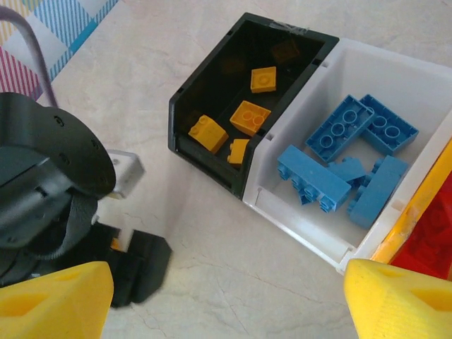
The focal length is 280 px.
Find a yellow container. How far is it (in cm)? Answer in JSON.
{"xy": [413, 212], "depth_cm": 18.7}
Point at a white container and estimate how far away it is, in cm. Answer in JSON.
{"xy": [304, 219], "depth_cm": 24.1}
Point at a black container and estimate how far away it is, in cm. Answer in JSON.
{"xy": [205, 166], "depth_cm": 31.0}
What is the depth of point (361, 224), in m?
0.26
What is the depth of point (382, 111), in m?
0.27
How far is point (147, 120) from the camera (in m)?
0.42
